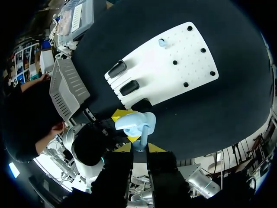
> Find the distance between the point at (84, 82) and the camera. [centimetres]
31.7
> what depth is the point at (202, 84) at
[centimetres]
18.7
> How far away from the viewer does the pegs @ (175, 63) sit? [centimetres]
17.8
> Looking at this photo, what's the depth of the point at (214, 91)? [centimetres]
18.6
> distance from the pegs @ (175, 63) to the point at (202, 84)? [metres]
0.087
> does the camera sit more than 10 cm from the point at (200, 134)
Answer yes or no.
Yes.
